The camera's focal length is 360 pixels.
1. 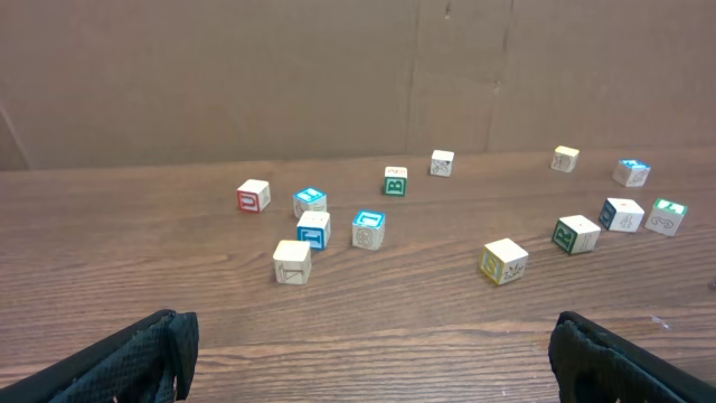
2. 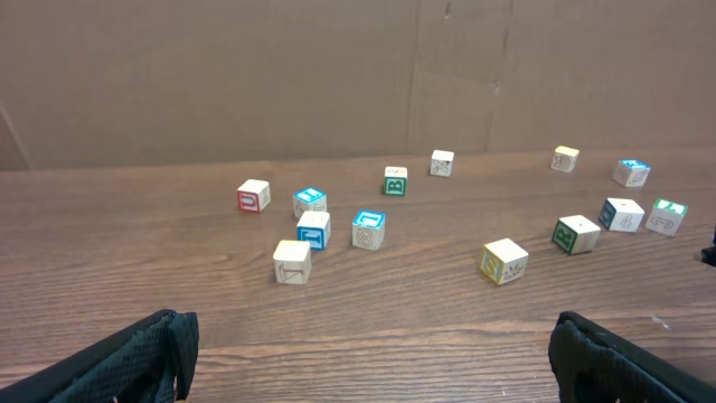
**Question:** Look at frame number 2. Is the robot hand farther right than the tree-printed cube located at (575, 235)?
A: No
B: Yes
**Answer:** A

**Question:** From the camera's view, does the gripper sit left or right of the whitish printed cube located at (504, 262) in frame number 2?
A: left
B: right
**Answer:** A

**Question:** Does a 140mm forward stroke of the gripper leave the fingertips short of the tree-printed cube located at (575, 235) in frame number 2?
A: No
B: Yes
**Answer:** B

